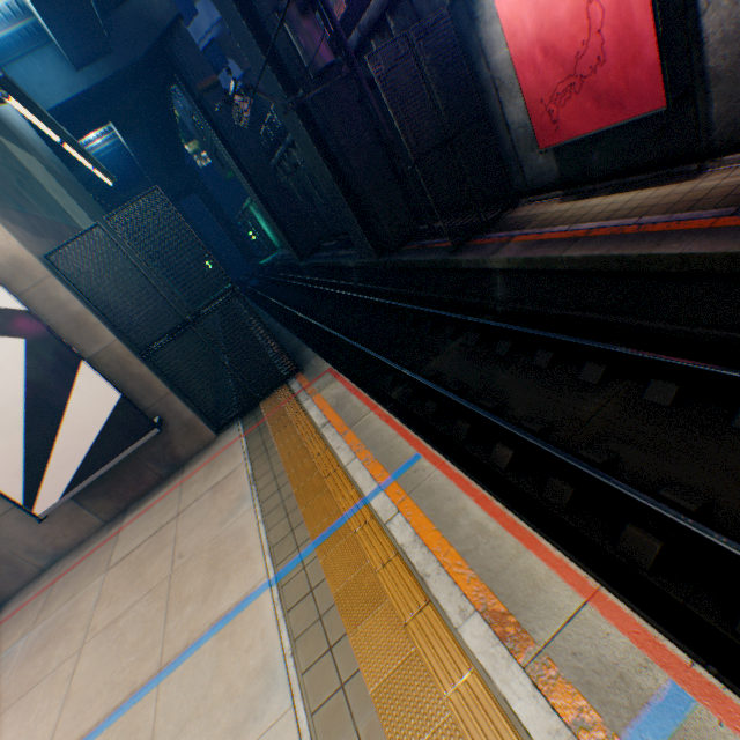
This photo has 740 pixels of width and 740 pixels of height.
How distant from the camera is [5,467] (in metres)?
6.62

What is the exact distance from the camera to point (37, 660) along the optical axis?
566cm

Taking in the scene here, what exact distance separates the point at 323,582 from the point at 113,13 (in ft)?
91.9

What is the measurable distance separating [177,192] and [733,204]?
2494 inches

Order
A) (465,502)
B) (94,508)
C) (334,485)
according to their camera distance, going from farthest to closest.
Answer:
1. (94,508)
2. (334,485)
3. (465,502)

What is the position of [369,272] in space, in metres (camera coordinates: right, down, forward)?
(-0.03, -4.27, 16.16)

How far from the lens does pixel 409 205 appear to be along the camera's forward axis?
50.7 ft

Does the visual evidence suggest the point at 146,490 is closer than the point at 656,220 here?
No

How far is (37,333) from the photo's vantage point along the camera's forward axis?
632cm

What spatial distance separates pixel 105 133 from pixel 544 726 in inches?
1645

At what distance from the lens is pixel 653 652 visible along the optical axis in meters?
2.34

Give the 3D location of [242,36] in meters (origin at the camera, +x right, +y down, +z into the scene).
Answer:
(-4.06, -10.59, 11.75)

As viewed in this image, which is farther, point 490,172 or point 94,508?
point 490,172

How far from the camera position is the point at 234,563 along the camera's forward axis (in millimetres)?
5023

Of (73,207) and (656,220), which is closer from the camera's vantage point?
(656,220)

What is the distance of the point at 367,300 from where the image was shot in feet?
48.3

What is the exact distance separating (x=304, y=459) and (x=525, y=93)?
341 inches

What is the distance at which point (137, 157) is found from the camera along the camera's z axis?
34.2 meters

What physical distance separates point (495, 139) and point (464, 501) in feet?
32.7

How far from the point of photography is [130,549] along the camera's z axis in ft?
22.4

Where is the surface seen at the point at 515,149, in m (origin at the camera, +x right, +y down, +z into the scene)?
(3.79, -5.75, 9.66)

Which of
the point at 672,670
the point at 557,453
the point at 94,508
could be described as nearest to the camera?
the point at 672,670

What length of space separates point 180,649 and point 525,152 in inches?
470
